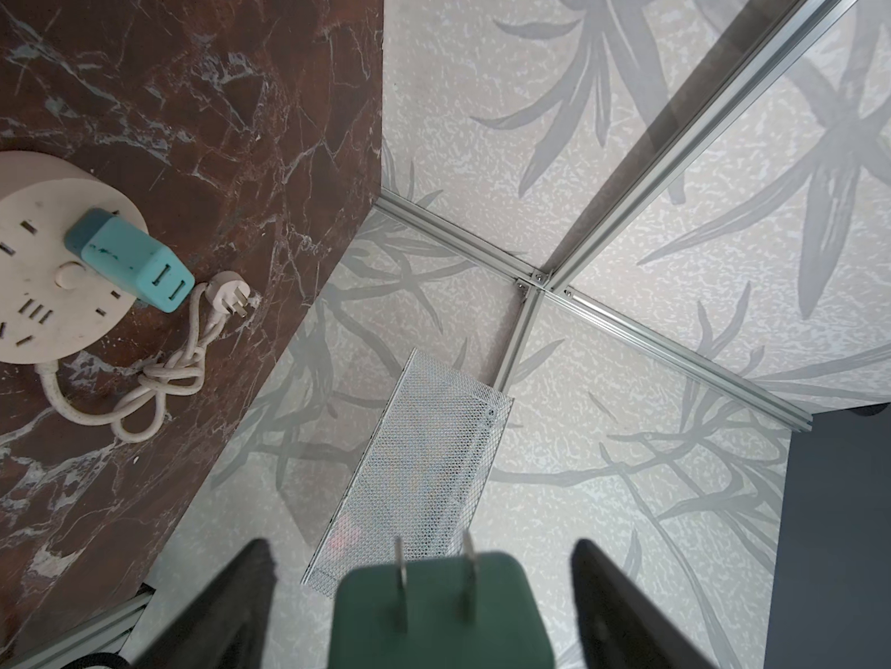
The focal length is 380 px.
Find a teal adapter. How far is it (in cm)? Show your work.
Location: (125, 255)
Endpoints: (114, 284), (146, 233)
Apparent span = √((146 - 114)² + (284 - 233)²) = 60 px
True span ≈ 3.0 cm
Depth = focal length · true span / apparent span = 380 · 3.0 / 60 = 19.0 cm
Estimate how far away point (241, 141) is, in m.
0.327
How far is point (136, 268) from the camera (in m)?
0.194
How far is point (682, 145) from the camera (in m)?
0.429
